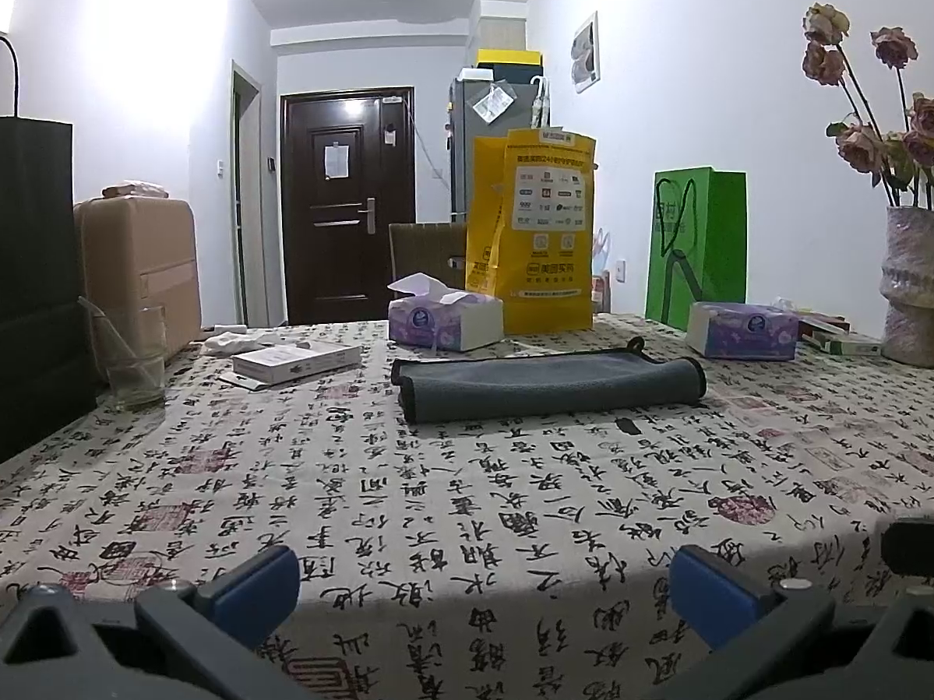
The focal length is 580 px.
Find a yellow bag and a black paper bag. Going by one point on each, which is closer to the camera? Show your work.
Yellow bag: pixel (530, 224), depth ≈ 79.8 cm
Black paper bag: pixel (6, 259), depth ≈ 38.3 cm
Compare the depths: 38.3 < 79.8
Closer: black paper bag
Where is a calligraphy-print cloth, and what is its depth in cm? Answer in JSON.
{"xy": [482, 564], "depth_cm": 29.4}
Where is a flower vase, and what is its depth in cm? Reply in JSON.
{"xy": [919, 234], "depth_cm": 64.6}
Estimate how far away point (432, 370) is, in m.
0.625
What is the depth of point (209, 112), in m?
2.806
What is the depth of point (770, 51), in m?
1.093
